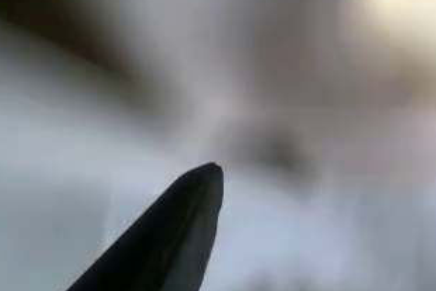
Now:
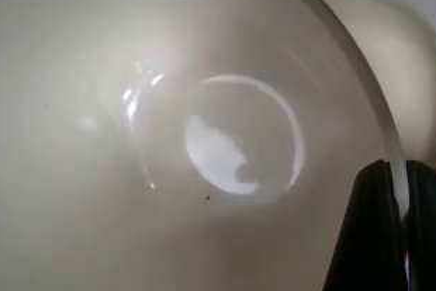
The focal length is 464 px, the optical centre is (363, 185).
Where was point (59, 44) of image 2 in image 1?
out of view
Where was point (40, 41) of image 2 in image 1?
out of view
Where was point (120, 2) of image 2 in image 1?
out of view
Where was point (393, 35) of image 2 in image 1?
out of view
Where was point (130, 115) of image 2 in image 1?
out of view
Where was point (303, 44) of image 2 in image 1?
out of view
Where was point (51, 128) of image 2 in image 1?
out of view
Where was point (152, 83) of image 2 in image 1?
out of view
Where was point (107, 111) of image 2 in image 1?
out of view
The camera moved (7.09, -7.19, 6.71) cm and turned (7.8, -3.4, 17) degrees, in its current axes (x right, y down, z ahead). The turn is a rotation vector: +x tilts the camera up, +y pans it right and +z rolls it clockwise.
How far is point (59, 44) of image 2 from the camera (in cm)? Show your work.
In image 1: out of view, so can't triangulate
Depth by eye ≈ 14.9 cm
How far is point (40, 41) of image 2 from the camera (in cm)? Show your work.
In image 1: out of view, so can't triangulate
Depth by eye ≈ 14.4 cm
